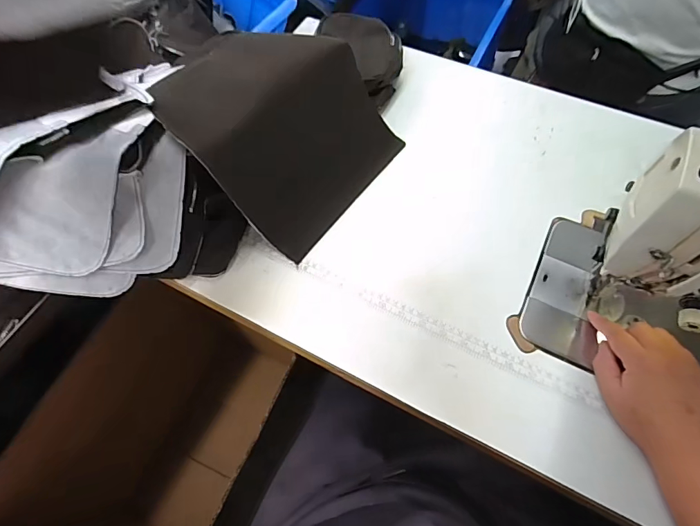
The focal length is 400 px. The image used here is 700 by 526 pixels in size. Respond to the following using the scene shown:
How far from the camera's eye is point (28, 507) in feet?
2.140

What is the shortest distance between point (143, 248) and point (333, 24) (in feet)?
1.444

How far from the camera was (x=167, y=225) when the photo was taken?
455mm

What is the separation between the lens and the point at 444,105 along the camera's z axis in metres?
0.630

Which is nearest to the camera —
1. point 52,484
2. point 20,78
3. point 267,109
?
point 20,78

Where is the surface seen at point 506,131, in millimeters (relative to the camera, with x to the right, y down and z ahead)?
(234, -195, 600)

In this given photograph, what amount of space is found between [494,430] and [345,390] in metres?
0.220

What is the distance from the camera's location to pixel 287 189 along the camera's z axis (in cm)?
51.4

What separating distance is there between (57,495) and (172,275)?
552 mm

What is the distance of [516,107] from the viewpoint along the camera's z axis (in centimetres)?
58.8

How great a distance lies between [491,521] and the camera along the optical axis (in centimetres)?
49.5

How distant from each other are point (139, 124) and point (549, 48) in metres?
0.906

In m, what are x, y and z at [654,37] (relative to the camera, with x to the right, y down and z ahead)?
(0.570, -0.422, 0.755)

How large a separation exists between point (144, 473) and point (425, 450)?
70.4 cm

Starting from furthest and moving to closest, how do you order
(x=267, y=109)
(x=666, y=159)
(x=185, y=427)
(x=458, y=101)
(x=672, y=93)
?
(x=185, y=427), (x=672, y=93), (x=458, y=101), (x=267, y=109), (x=666, y=159)

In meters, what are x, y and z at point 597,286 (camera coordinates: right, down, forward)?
(0.282, 0.026, 0.460)

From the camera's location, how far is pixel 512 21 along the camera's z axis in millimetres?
1442

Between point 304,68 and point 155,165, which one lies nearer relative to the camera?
point 155,165

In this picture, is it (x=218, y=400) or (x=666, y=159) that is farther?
(x=218, y=400)

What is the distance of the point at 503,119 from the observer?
1.966 feet

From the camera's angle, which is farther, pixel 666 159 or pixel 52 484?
pixel 52 484

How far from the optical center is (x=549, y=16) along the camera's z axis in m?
0.979

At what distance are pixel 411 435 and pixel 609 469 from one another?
0.755ft
